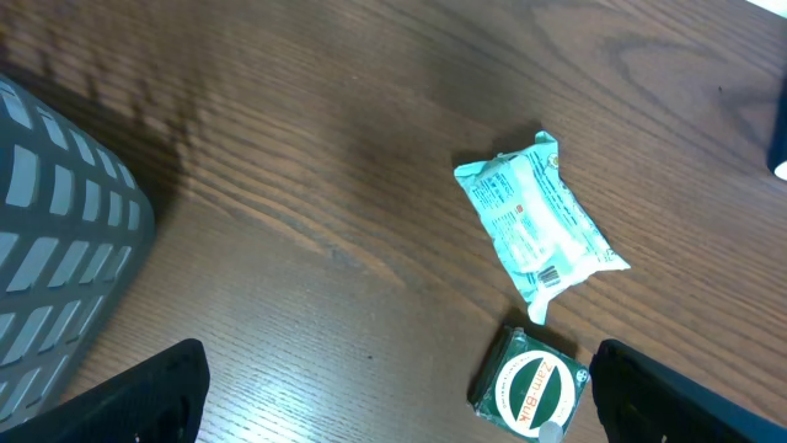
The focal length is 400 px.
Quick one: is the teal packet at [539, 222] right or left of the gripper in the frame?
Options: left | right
right
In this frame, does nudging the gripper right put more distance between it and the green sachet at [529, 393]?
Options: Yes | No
No
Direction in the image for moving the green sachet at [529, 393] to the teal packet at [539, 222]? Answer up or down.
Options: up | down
up
